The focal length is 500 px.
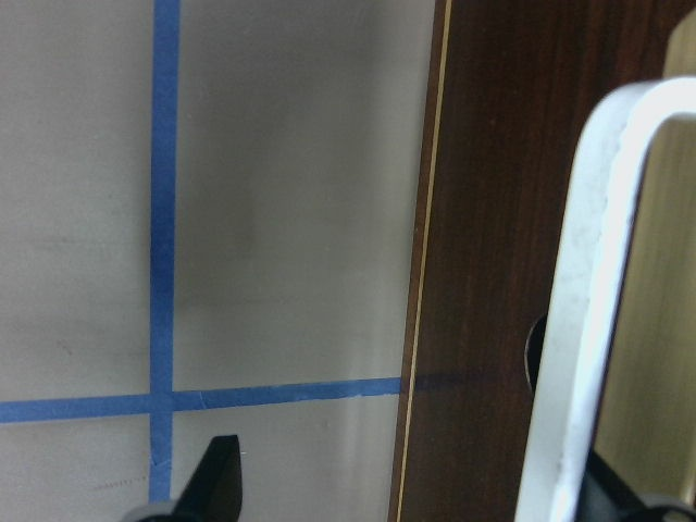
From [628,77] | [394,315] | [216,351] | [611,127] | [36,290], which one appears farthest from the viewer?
[394,315]

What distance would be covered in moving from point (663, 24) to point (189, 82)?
17.2 cm

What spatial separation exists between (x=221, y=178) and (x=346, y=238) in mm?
67

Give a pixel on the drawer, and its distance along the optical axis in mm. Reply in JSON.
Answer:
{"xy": [488, 272], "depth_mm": 210}

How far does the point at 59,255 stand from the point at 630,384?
0.21m

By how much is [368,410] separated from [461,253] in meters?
0.11

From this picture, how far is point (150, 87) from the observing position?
209 millimetres

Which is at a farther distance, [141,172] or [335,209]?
[335,209]

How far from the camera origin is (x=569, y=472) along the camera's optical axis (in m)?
0.12

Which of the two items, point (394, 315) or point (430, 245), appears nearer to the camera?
point (430, 245)

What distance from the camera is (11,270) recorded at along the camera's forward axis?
0.676ft

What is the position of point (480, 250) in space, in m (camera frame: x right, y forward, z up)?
(0.055, 0.215, 0.005)

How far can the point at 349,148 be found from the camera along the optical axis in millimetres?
244

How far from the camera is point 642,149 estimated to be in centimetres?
10.4

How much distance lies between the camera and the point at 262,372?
25.3 centimetres

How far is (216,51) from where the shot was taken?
21.5 centimetres

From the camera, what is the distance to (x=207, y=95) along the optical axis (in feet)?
0.71

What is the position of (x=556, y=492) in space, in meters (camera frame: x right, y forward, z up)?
(0.049, 0.121, -0.055)
